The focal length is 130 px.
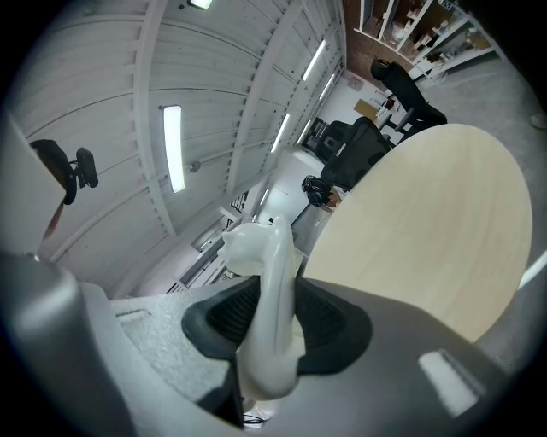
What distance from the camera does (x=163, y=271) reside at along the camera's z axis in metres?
4.733

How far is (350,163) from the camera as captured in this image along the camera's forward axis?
0.684m

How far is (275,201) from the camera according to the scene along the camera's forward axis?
16.568 feet

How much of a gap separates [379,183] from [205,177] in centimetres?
260.8

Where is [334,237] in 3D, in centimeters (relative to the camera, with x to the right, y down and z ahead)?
(28.9, 11.7, 63.2)

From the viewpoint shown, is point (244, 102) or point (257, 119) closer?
point (244, 102)

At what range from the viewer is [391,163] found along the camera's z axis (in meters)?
0.471

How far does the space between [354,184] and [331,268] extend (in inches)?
23.04

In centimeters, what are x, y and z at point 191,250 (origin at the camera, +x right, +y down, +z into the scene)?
(-473.4, 194.2, 620.3)

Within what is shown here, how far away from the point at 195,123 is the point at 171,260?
6.698 meters

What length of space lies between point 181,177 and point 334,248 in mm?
1751

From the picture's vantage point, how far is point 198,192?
7.555 feet

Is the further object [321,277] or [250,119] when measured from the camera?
[250,119]

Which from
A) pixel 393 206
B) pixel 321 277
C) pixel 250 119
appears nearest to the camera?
pixel 393 206

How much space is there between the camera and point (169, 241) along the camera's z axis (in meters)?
2.051

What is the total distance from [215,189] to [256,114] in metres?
1.851

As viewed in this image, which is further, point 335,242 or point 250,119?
point 250,119

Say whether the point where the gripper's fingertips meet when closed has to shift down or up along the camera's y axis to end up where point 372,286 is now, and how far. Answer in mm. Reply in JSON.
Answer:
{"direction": "down", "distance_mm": 121}

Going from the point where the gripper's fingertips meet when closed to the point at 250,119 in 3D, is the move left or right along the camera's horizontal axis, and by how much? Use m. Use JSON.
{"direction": "left", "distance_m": 0.501}

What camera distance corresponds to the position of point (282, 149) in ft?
13.753

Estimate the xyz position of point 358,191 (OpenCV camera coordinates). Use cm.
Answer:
(46.5, -13.7, 67.8)

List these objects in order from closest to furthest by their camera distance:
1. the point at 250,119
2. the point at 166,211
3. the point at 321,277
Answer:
the point at 321,277 → the point at 166,211 → the point at 250,119

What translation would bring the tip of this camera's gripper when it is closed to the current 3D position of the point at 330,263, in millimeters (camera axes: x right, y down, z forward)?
(228, 152, 405)

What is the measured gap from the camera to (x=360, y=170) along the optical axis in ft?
2.299

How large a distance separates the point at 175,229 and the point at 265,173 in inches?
126.65

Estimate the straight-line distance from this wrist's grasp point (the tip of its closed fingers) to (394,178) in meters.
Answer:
0.586

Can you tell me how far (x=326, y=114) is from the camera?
13.732 feet
